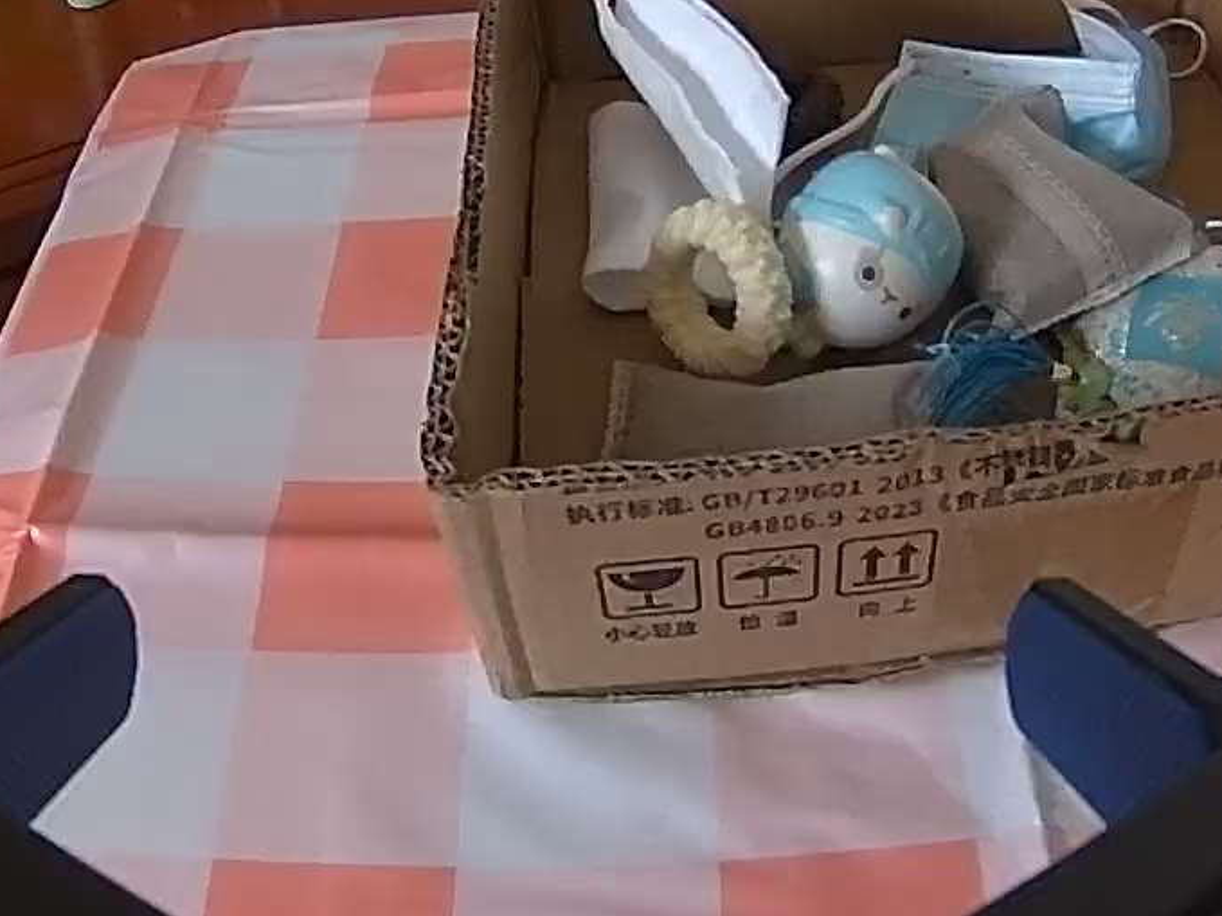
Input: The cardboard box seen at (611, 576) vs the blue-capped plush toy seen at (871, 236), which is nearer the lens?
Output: The cardboard box
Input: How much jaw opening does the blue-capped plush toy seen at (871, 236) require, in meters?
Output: Roughly 0.05 meters
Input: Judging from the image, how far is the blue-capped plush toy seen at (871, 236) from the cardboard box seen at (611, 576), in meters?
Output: Roughly 0.11 meters
